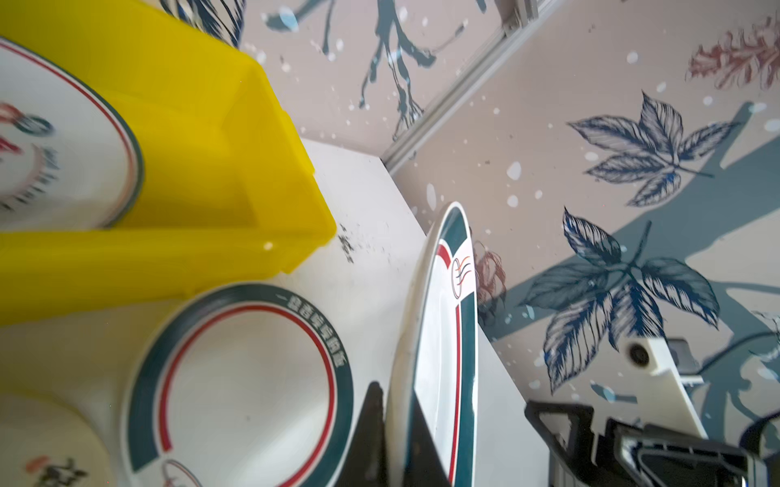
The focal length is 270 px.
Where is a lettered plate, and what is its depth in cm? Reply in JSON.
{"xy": [237, 414], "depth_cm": 21.5}
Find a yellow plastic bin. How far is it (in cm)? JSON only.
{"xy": [250, 179], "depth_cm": 33.5}
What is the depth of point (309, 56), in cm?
41.3
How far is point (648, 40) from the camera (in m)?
0.466
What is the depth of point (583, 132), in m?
0.525
